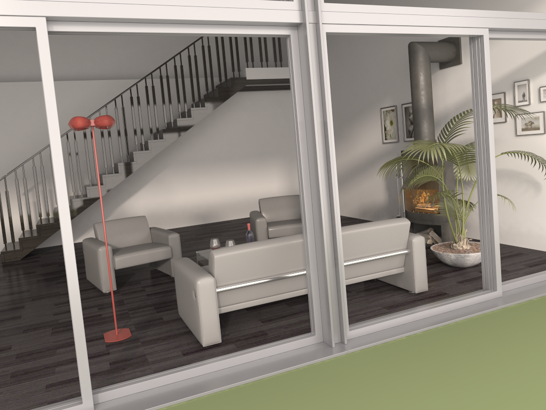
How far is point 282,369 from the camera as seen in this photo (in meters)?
2.99

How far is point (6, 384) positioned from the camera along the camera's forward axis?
3.19 metres

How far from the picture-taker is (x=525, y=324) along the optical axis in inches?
134

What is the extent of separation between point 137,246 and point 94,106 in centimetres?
439

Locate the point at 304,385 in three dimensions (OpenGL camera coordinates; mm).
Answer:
(185, -1182, -2809)

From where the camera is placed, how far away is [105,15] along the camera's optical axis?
2632mm

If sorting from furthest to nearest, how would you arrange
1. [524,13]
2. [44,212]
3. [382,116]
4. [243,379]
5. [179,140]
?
[179,140] → [44,212] → [382,116] → [524,13] → [243,379]

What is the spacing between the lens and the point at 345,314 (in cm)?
334

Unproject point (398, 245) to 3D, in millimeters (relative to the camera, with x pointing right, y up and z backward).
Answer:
(1109, -517, -4172)

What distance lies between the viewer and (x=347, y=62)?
8.51m

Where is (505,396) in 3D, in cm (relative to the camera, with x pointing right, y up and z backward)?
(124, -111, -251)

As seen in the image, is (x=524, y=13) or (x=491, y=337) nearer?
(x=491, y=337)

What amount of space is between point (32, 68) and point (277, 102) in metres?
5.00

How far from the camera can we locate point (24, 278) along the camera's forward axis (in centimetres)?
626

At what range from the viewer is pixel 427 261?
5347 millimetres

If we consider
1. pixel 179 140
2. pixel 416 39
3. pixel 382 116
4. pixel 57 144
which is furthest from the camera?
pixel 179 140

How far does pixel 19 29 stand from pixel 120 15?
0.53 meters

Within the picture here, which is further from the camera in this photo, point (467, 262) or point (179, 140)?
point (179, 140)

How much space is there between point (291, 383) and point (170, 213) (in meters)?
7.08

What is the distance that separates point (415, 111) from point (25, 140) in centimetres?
671

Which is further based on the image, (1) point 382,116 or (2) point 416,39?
(1) point 382,116

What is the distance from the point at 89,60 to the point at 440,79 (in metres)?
7.02

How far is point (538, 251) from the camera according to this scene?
5.33 metres
